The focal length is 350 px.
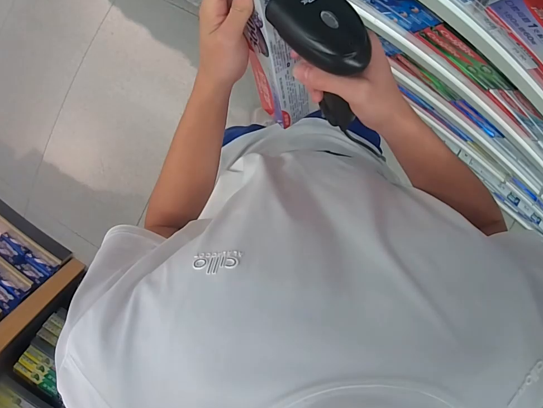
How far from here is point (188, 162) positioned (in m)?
0.398

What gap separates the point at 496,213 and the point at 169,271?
382 millimetres

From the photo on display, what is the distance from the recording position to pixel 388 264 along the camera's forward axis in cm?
22.7

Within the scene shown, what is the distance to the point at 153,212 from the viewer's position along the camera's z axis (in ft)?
1.393

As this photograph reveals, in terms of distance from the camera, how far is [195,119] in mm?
362

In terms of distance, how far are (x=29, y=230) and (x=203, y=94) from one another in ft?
5.202

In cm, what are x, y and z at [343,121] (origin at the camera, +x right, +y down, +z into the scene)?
(8.0, -9.0, 36.8)

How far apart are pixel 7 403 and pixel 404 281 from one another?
3.933ft

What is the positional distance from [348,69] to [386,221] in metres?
0.129

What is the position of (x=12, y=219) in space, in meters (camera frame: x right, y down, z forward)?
(-1.301, 0.124, 1.390)

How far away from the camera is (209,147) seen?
399 mm

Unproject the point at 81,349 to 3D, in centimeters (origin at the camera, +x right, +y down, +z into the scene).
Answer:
(-12.5, 10.3, 19.4)

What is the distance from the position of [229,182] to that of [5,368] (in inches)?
41.07

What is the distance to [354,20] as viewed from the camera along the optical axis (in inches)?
9.54

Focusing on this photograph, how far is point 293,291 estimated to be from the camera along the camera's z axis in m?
0.213

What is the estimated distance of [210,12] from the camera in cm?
27.5

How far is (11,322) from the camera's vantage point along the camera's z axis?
870 millimetres
